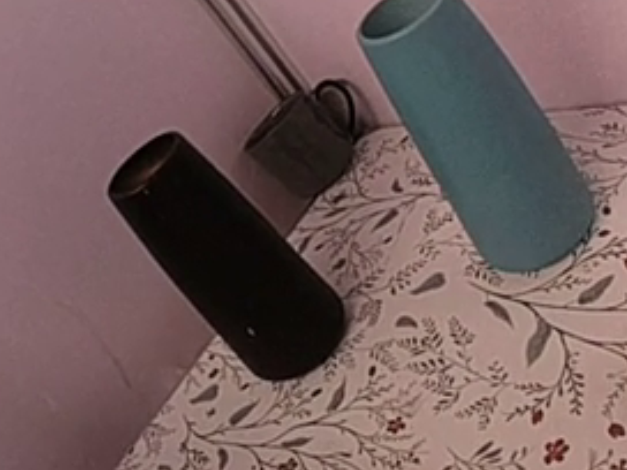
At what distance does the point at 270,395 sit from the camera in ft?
2.112

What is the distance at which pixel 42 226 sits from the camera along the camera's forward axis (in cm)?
71.2

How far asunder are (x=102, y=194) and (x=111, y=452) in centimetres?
26.3

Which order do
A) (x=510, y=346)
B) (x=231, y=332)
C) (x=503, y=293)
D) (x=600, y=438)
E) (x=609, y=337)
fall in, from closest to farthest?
(x=600, y=438) → (x=609, y=337) → (x=510, y=346) → (x=503, y=293) → (x=231, y=332)

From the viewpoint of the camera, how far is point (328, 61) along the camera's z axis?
2.730ft

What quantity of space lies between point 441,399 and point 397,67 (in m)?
0.227

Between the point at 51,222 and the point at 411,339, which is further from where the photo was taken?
the point at 51,222

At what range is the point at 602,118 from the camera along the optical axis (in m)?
0.644

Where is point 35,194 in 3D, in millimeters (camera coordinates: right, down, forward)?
(-260, -38, 707)

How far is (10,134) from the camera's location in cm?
68.9

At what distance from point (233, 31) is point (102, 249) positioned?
281mm

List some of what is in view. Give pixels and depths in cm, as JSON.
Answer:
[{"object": "small dark mug", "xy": [305, 137], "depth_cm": 82.7}, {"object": "teal vase", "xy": [478, 127], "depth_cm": 49.6}, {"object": "black cylinder", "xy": [229, 256], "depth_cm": 58.0}]

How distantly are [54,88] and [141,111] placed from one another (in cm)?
9.9

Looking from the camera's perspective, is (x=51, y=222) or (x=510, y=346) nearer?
(x=510, y=346)

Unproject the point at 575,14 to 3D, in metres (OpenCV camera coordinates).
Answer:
(0.217, -0.177, 0.605)

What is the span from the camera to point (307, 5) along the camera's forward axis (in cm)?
78.1

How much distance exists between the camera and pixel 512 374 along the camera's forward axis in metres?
0.513

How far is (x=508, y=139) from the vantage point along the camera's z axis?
0.505 metres
